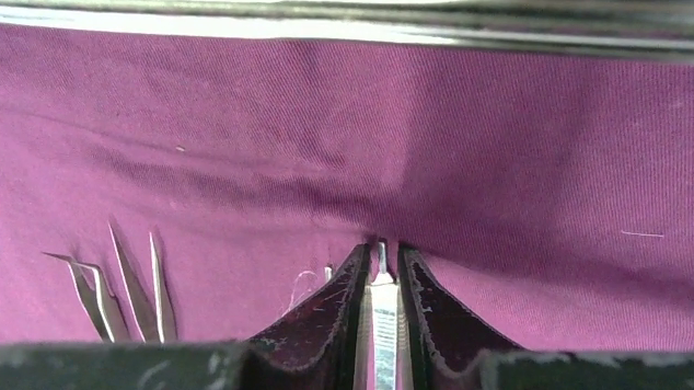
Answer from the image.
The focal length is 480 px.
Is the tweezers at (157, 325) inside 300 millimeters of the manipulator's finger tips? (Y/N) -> Y
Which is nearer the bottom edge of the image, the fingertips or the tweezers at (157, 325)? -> The tweezers at (157, 325) is closer to the bottom edge than the fingertips.
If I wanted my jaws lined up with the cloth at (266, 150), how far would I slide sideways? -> Just about 3 centimeters left.
